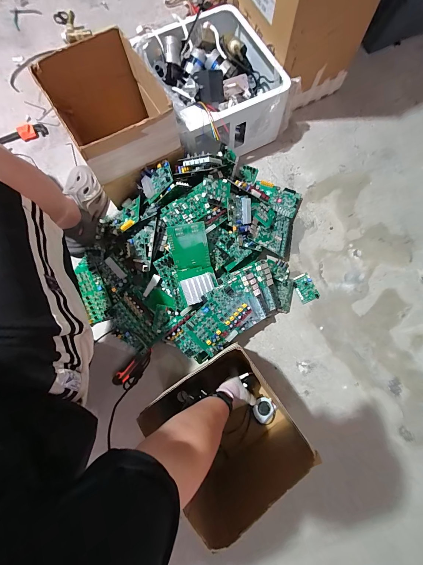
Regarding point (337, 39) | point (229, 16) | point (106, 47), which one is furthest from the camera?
point (229, 16)

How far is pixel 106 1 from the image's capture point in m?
1.125

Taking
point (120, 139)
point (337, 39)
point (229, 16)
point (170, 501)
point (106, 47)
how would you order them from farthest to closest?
1. point (229, 16)
2. point (337, 39)
3. point (106, 47)
4. point (120, 139)
5. point (170, 501)

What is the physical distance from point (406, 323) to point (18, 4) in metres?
1.890

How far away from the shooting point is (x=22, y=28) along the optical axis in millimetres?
1104

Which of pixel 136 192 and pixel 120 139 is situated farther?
pixel 136 192

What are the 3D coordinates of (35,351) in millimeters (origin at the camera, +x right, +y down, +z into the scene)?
(-243, 96, 375)

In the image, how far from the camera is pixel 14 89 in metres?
1.022

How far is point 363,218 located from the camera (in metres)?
0.872

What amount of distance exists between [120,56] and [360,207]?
84.2 centimetres

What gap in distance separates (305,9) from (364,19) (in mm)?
239

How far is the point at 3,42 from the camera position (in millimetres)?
1078

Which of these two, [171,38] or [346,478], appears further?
[171,38]

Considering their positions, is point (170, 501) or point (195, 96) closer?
point (170, 501)

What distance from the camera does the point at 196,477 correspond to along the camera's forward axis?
0.372 m

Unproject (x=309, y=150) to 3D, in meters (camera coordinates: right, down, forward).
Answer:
(0.366, -0.489, 0.956)

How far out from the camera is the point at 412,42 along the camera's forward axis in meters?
1.095

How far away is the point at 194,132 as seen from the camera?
0.759m

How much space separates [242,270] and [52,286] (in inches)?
17.61

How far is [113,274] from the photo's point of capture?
31.69 inches

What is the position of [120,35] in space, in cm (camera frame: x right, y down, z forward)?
(-22.6, -61.8, 67.8)

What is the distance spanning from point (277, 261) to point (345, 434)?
0.529 meters

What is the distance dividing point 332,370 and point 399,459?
0.269m
